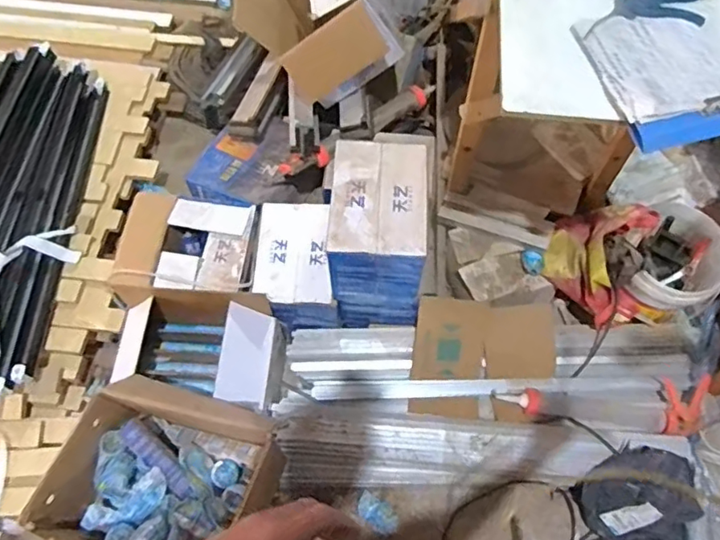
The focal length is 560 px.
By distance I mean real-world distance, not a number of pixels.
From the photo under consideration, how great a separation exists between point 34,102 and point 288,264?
3.149 feet

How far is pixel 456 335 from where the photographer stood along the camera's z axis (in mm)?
1448

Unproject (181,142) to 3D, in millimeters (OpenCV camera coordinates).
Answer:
(-639, -454, 2071)

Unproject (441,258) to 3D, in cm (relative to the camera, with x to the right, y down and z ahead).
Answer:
(24.3, -3.2, 164.1)

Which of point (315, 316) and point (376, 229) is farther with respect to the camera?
point (315, 316)

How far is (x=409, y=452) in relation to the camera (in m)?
1.372

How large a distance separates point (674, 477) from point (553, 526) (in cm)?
31.8

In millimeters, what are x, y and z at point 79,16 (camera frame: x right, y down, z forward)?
(-1063, -959, 2235)

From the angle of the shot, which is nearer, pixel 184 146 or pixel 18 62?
pixel 18 62

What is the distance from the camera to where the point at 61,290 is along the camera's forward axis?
153.5cm

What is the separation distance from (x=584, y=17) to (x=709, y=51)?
20.3 cm

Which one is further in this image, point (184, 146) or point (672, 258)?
point (184, 146)

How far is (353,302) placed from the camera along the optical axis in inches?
57.61

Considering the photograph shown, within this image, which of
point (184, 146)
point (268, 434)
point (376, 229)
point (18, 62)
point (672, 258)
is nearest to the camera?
point (268, 434)

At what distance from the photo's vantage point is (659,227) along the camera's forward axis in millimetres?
1574

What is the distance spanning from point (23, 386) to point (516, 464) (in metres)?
1.257

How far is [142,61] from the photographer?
196.9 centimetres

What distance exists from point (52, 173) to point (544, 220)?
139.8 centimetres

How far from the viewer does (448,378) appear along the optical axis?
1.473 meters

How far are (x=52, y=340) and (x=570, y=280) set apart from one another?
1379 mm

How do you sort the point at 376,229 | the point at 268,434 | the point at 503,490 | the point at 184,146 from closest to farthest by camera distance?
the point at 268,434, the point at 376,229, the point at 503,490, the point at 184,146

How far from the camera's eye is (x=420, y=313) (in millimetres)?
1455

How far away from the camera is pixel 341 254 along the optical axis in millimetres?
1194
